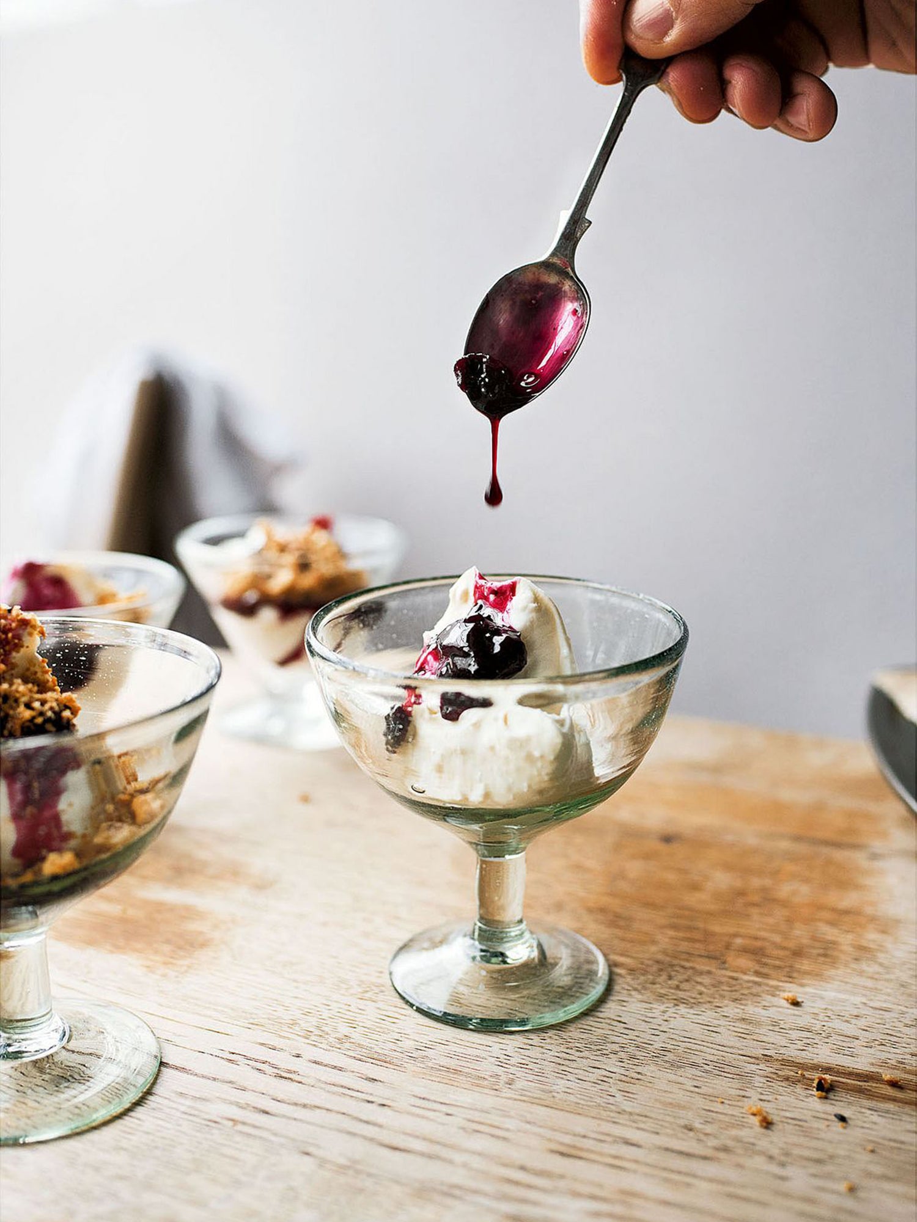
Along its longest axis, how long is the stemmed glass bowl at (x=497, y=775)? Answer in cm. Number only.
13.1
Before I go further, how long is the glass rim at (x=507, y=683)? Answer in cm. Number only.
10.6
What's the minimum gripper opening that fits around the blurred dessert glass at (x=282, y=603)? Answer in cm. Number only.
9.5
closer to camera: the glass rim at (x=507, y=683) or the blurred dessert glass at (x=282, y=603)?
glass rim
